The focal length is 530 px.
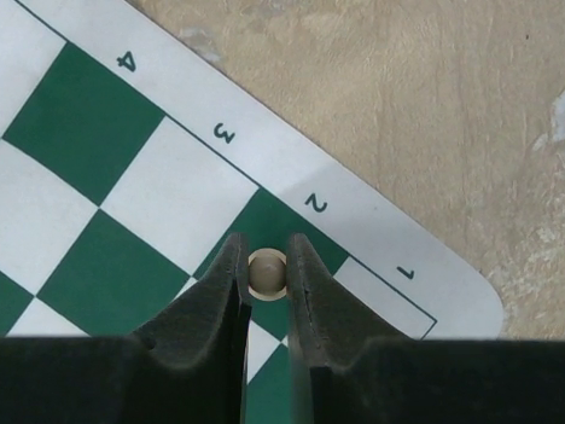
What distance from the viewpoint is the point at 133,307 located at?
17.2cm

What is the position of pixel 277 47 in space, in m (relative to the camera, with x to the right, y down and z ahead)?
(-0.002, -0.051, 0.162)

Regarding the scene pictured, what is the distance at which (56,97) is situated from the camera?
160mm

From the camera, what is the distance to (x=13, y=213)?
0.543 ft

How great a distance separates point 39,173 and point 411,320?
0.129 metres

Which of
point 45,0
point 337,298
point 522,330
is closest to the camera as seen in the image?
point 337,298

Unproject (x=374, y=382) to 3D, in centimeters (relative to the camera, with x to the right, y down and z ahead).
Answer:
(0.7, 1.3, 4.2)

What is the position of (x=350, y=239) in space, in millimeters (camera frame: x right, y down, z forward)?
(22, 9, 171)

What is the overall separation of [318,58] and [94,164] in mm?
78

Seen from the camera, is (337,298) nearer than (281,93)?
Yes

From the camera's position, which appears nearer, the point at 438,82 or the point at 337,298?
the point at 337,298

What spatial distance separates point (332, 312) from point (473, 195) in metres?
0.100

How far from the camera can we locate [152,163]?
0.541 feet

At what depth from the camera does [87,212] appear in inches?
6.55

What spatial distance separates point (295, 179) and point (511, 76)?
3.00 inches

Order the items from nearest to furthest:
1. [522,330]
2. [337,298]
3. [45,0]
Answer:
[337,298]
[45,0]
[522,330]

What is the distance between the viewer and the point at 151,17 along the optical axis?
0.523 feet

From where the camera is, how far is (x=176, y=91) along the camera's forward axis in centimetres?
16.2

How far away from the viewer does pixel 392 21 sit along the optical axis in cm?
16.2

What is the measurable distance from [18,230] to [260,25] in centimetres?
10.1

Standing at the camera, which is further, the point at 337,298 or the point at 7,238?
the point at 7,238

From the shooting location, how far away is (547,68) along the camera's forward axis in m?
0.166

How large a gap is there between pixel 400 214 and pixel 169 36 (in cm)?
9.2
